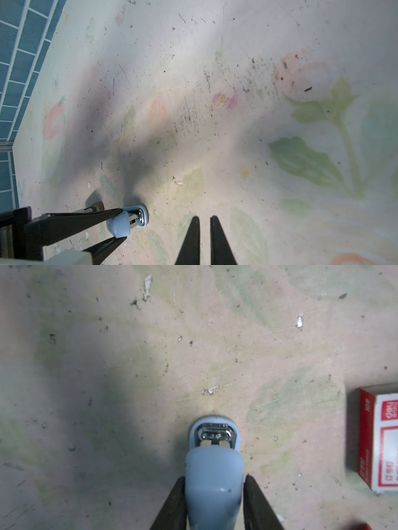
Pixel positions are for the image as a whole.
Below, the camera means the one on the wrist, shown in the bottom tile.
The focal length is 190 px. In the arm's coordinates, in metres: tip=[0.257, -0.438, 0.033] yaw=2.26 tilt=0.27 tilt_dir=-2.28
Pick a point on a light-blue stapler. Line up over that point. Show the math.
Light-blue stapler: at (212, 463)
Where the gripper would land: (212, 485)
Gap right in the image ≈ 0.001 m
Gap up in the image ≈ 0.016 m
Image right, in the arm's axes = (cos(yaw), sin(yaw)) = (cos(2.26), sin(2.26)) = (-0.636, 0.772)
Image up, in the arm's axes = (-sin(yaw), cos(yaw)) = (-0.772, -0.636)
Move = gap right · image right + gap up · image up = 0.001 · (-0.636, 0.772) + 0.016 · (-0.772, -0.636) = (-0.013, -0.009) m
New position = tip + move = (0.257, -0.438) + (-0.013, -0.009) = (0.244, -0.447) m
Length of the move = √((-0.013)² + (-0.009)²) = 0.016 m
Lined up already (within 0.02 m)? 0.016 < 0.02, so yes
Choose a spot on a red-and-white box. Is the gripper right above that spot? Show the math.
Red-and-white box: at (393, 438)
Where the gripper would land: (212, 485)
Gap right in the image ≈ 0.091 m
Gap up in the image ≈ 0.019 m
Image right, in the arm's axes = (cos(yaw), sin(yaw)) = (cos(2.26), sin(2.26)) = (-0.636, 0.772)
Image up, in the arm's axes = (-sin(yaw), cos(yaw)) = (-0.772, -0.636)
Move = gap right · image right + gap up · image up = 0.091 · (-0.636, 0.772) + 0.019 · (-0.772, -0.636) = (-0.073, 0.058) m
New position = tip + move = (0.257, -0.438) + (-0.073, 0.058) = (0.184, -0.380) m
Length of the move = √((-0.073)² + 0.058²) = 0.093 m
Lined up (within 0.02 m)? 0.093 ≥ 0.02, so no
